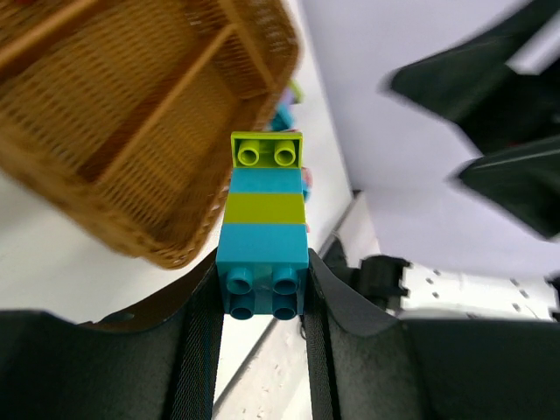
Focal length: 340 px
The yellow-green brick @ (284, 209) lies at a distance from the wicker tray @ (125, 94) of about 259 mm.
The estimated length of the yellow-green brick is 30 mm.
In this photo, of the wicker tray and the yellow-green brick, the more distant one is the wicker tray.
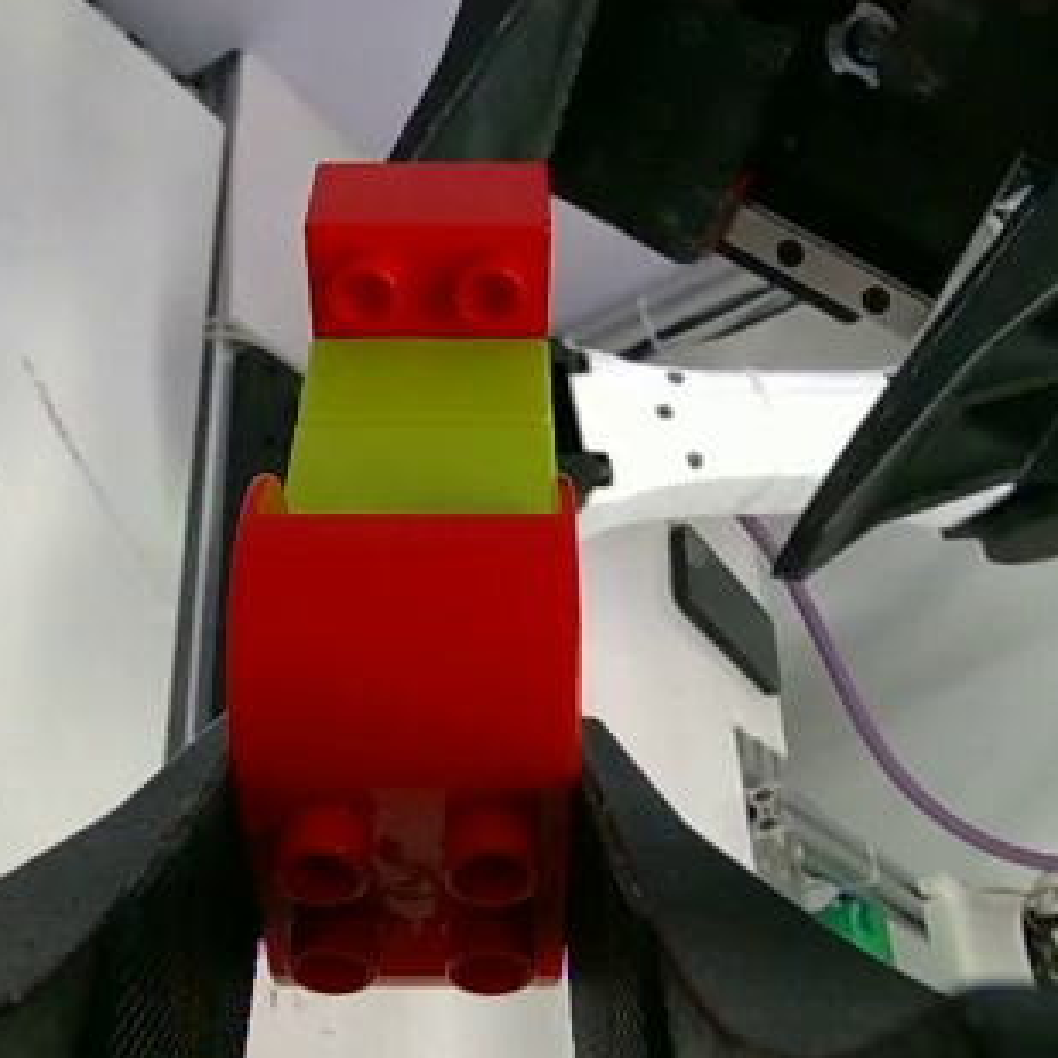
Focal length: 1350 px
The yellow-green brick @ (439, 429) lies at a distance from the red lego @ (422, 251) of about 25 mm.
